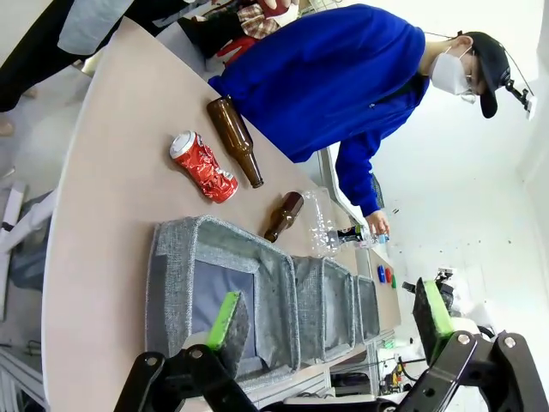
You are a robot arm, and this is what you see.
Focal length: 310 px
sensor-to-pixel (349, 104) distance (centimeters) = 75.3
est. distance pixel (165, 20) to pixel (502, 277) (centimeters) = 366.0
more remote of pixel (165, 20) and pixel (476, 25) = pixel (476, 25)
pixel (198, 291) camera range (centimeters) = 43.9
